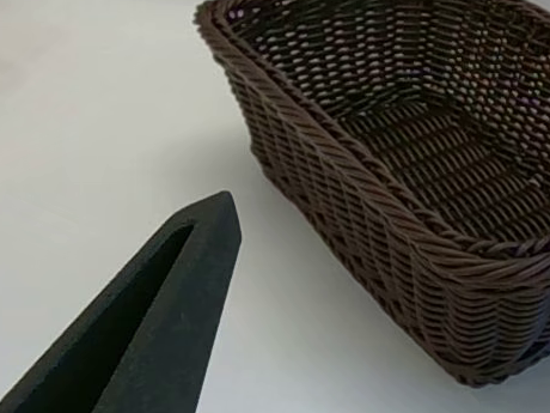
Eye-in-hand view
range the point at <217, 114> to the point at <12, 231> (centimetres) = 18.0
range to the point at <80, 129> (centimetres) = 58.6
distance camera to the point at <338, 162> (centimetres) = 34.9
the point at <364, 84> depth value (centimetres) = 55.1
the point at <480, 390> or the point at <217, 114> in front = point at <480, 390>
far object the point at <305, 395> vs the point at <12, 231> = point at <12, 231>
